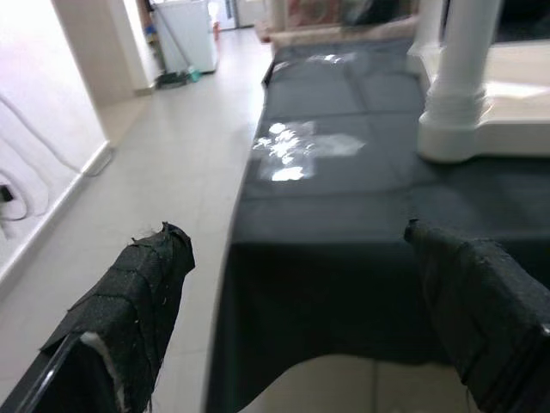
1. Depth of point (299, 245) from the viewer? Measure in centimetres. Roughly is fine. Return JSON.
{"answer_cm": 26}
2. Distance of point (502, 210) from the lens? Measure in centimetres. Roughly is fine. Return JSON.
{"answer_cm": 26}
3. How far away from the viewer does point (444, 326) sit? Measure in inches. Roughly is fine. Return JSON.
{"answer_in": 3}
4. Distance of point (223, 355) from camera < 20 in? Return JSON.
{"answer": true}
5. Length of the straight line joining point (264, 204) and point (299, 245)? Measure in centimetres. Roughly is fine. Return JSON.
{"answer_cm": 6}
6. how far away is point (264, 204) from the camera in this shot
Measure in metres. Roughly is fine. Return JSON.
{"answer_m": 0.30}
